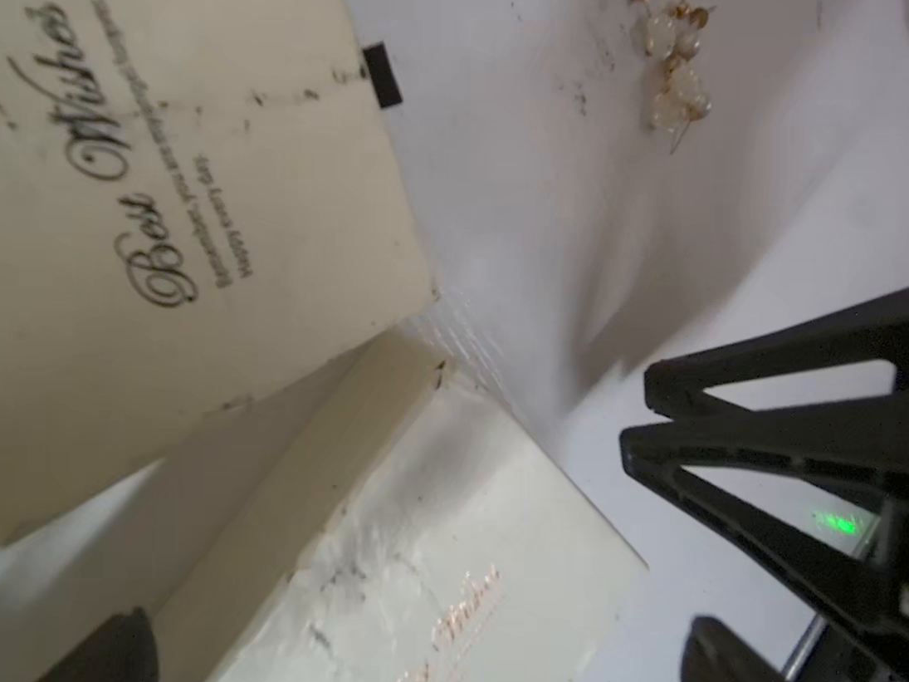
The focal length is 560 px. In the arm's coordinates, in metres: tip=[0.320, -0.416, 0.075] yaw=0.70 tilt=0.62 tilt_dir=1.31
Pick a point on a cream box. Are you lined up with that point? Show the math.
Cream box: at (396, 611)
Going straight down, the gripper lands at: (371, 591)
Error right in the picture ≈ 0.006 m
Error up in the picture ≈ -0.007 m
Picture right, in the arm's axes = (cos(yaw), sin(yaw)) = (cos(0.70), sin(0.70)) = (0.765, 0.644)
Picture up, in the arm's axes = (-sin(yaw), cos(yaw)) = (-0.644, 0.765)
Move = error right × picture right + error up × picture up = 0.006 × (0.765, 0.644) + (-0.007) × (-0.644, 0.765) = (0.009, -0.001) m
Goal = tip + move = (0.320, -0.416) + (0.009, -0.001) = (0.329, -0.417) m
Distance to move = √(0.009² + (-0.001)²) = 0.009 m
Lined up (within 0.02 m)? 0.009 < 0.02, so yes
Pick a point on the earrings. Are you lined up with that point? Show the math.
Earrings: at (668, 49)
Going straight down, the gripper lands at: (371, 591)
Error right in the picture ≈ 0.108 m
Error up in the picture ≈ 0.117 m
Picture right, in the arm's axes = (cos(yaw), sin(yaw)) = (cos(0.70), sin(0.70)) = (0.765, 0.644)
Picture up, in the arm's axes = (-sin(yaw), cos(yaw)) = (-0.644, 0.765)
Move = error right × picture right + error up × picture up = 0.108 × (0.765, 0.644) + 0.117 × (-0.644, 0.765) = (0.007, 0.159) m
Goal = tip + move = (0.320, -0.416) + (0.007, 0.159) = (0.327, -0.257) m
Distance to move = √(0.007² + 0.159²) = 0.159 m
Lined up (within 0.02 m)? 0.159 ≥ 0.02, so no
